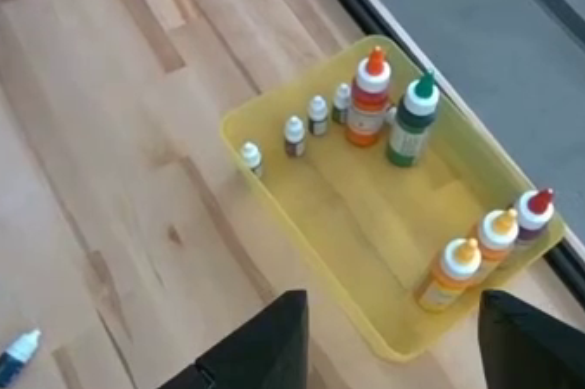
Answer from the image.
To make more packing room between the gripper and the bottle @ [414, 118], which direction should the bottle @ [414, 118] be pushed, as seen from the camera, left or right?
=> right
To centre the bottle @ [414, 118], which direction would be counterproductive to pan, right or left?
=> left
